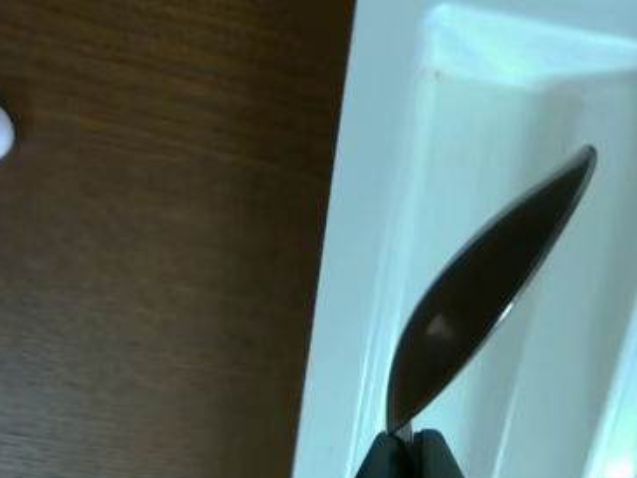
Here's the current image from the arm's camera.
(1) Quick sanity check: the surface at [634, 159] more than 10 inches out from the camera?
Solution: no
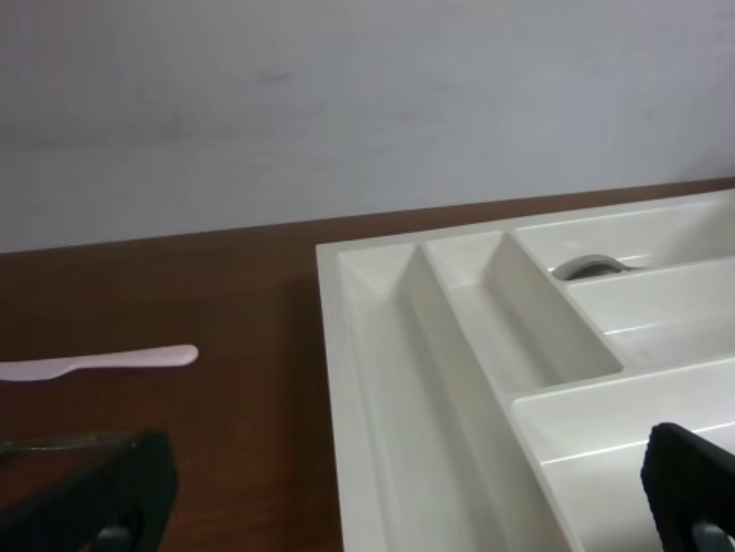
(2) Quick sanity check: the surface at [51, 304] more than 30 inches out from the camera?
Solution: no
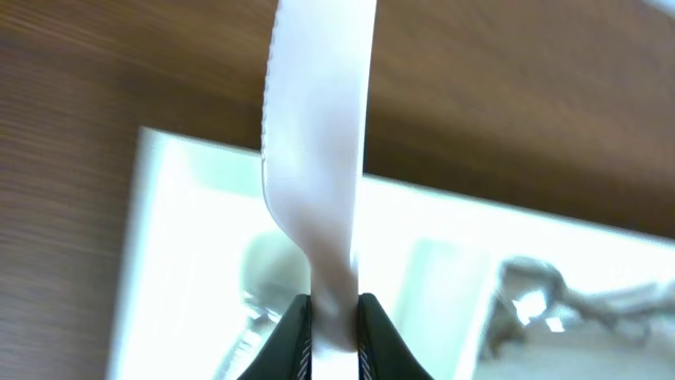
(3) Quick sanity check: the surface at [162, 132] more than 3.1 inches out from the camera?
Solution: yes
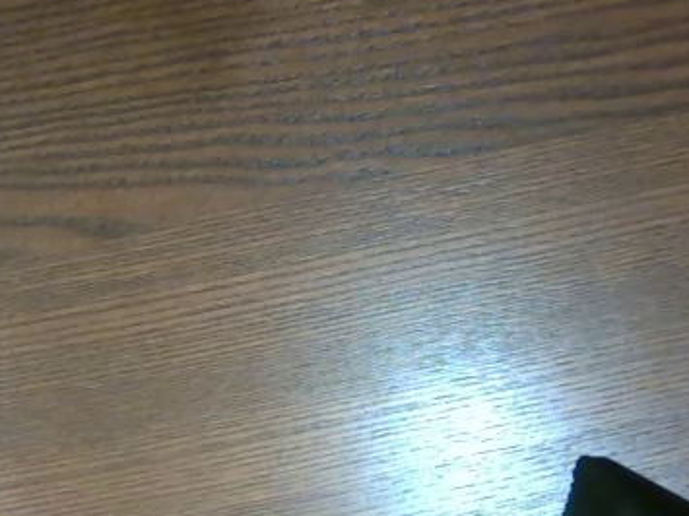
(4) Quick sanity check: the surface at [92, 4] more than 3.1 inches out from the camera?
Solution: yes
